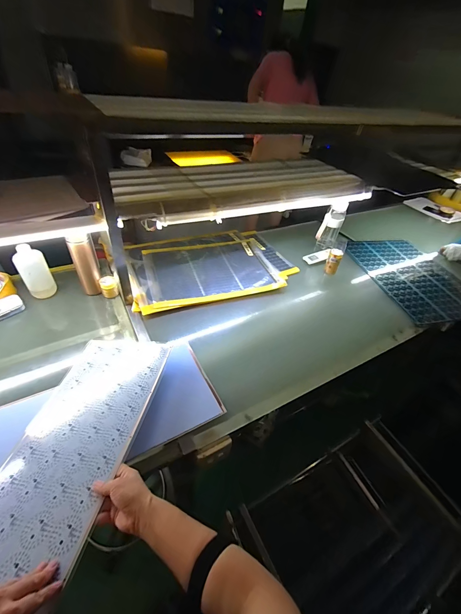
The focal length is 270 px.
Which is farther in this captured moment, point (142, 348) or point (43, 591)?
point (142, 348)

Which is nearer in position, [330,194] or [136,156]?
[330,194]

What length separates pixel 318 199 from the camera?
1002 millimetres

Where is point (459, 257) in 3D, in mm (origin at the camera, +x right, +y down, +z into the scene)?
(1144, -247, 1359)

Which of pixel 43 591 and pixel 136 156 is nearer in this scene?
pixel 43 591

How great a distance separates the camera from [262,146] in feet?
7.07

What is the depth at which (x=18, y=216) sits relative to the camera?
61.5cm

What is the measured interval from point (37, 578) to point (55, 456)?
0.21 metres

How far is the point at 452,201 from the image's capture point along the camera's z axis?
6.819ft

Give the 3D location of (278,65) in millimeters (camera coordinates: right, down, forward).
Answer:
(335, -1688, 1898)

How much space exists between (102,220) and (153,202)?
14.6 centimetres

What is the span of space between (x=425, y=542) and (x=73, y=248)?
1344mm

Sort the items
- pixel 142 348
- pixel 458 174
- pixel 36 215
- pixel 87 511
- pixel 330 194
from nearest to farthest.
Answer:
1. pixel 87 511
2. pixel 36 215
3. pixel 142 348
4. pixel 330 194
5. pixel 458 174

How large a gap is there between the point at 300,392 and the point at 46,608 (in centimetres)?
58.6

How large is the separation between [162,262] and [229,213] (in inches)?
14.68

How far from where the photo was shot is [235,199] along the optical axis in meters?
0.85

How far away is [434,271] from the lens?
4.354ft

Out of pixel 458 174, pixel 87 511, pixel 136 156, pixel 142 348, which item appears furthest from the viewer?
pixel 136 156

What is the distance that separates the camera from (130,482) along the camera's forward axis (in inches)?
16.89

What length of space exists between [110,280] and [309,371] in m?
0.70

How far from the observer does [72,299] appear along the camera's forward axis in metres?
0.93

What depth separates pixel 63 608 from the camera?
103.0 cm

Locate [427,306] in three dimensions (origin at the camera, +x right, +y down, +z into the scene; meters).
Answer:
(0.786, -0.001, 1.082)
